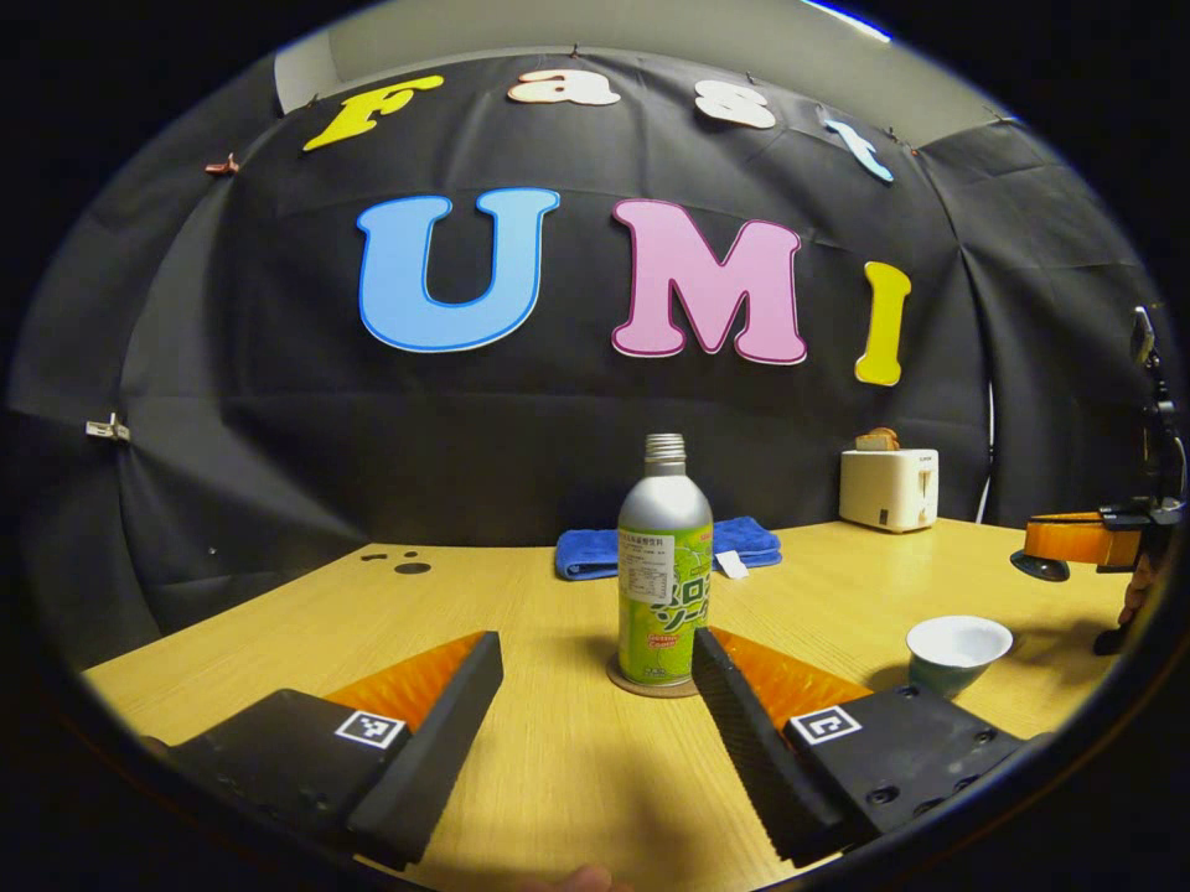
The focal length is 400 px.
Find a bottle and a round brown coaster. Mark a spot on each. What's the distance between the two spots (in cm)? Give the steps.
Bottle: at (663, 518), depth ≈ 23.2 cm
Round brown coaster: at (669, 691), depth ≈ 22.3 cm
Gap in the image plane ≈ 14.2 cm
Depth gap = 23.2 − 22.3 = 0.9 cm
Total distance = √(gap in the image plane² + depth gap²) = √(14.2² + 0.9²) = 14.2 cm
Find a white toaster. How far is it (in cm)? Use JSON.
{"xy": [889, 478], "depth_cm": 56.7}
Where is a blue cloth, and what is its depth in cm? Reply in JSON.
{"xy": [586, 546], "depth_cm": 54.8}
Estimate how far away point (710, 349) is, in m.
0.582
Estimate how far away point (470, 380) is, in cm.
54.7
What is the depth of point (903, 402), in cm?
66.7
